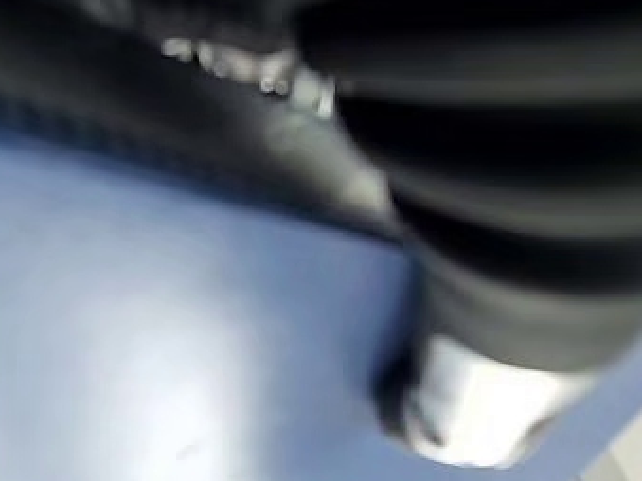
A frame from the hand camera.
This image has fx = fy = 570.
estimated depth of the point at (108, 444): 7 centimeters
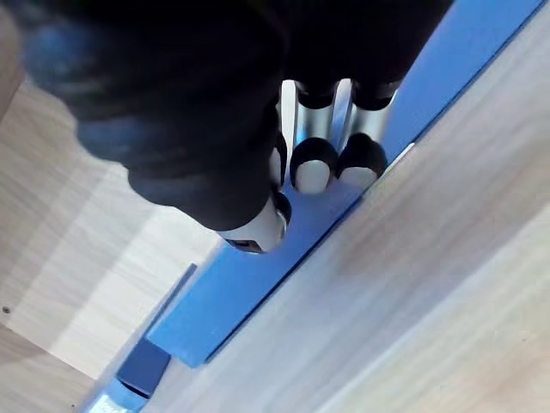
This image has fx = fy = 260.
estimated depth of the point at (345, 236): 15 centimeters
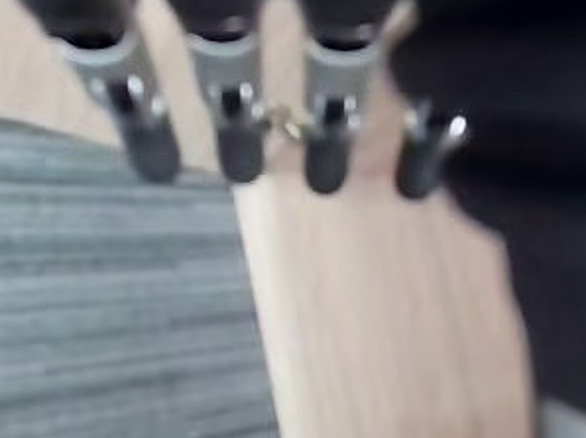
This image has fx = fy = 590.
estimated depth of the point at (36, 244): 59 centimeters
